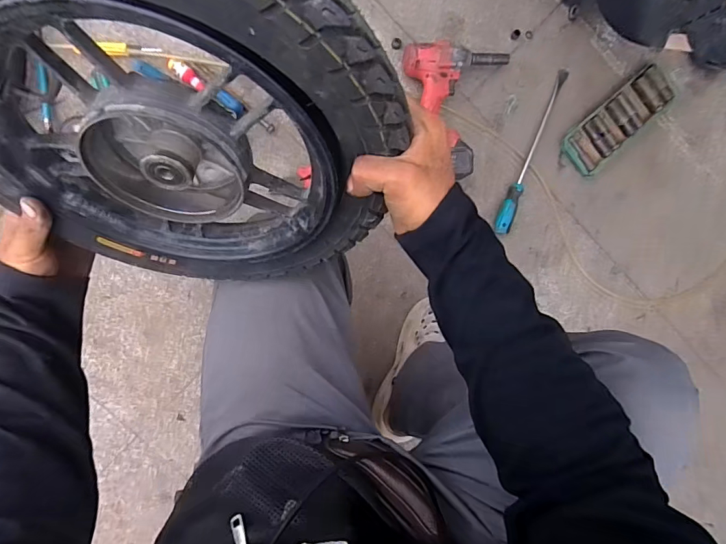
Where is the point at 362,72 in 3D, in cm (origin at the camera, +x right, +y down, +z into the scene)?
(0.0, -12.1, 26.1)

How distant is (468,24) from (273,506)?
885mm

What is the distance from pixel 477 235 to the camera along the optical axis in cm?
33.5

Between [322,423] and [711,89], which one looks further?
[711,89]

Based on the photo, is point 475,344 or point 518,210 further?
point 518,210

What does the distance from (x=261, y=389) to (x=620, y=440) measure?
0.34 meters

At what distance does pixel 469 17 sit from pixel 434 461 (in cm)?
81.1

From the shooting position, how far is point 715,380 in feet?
3.19

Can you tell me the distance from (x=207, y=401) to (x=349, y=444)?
0.17m

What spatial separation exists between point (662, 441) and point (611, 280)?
60.9cm

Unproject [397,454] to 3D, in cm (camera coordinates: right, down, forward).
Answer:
(3.7, 19.5, 46.1)

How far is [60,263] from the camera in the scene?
0.43 metres

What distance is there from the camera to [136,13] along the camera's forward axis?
8.87 inches

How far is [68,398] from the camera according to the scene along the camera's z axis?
0.41 metres

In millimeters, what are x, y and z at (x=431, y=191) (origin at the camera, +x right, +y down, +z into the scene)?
(51, -60, 320)

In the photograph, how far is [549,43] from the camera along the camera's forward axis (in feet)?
2.85

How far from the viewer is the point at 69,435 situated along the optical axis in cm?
40.1

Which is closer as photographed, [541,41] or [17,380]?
[17,380]

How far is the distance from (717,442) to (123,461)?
1281 millimetres

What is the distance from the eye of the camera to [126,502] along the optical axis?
0.80 meters

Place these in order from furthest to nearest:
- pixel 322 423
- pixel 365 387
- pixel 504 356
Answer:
pixel 365 387 > pixel 322 423 > pixel 504 356

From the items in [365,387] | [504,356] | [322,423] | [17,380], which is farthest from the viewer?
[365,387]

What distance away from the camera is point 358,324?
0.85m
